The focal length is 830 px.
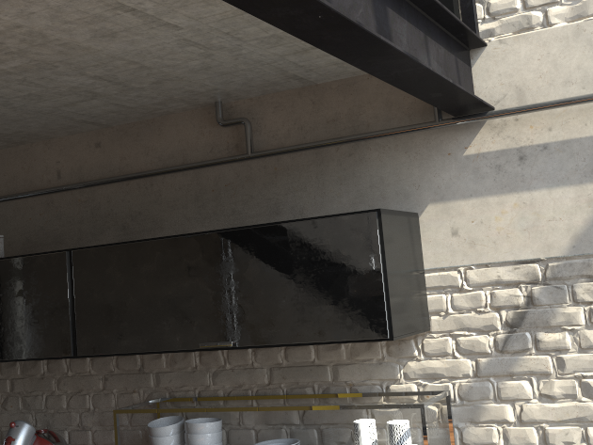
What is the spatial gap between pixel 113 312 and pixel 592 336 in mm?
1702

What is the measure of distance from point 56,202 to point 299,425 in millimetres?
1522

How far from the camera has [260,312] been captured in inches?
112

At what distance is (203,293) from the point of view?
296cm

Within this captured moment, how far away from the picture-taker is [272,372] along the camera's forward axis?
10.7 ft

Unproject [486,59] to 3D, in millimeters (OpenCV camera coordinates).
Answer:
(668, -574, 2909)

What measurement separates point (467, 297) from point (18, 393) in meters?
2.16

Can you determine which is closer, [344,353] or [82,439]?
[344,353]

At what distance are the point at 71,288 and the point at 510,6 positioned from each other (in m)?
1.94

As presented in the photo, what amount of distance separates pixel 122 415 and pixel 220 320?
0.94m

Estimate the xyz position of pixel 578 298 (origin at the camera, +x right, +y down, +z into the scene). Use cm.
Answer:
(93, 25, 275)

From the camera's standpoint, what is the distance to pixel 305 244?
2.78 metres

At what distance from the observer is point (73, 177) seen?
3747 mm

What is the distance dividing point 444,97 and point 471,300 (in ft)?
2.44

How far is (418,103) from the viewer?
9.90 feet

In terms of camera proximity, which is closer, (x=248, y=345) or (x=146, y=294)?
(x=248, y=345)

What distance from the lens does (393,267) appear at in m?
2.72

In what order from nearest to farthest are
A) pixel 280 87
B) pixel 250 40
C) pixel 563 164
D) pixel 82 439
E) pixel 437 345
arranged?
1. pixel 250 40
2. pixel 563 164
3. pixel 437 345
4. pixel 280 87
5. pixel 82 439

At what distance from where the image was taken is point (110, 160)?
12.0ft

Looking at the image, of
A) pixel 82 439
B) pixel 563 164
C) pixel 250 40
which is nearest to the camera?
pixel 250 40

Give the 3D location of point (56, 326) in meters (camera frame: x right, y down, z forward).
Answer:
(-0.93, 0.40, 3.26)

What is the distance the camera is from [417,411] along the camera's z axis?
297 cm

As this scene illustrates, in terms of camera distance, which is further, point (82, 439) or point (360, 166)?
point (82, 439)
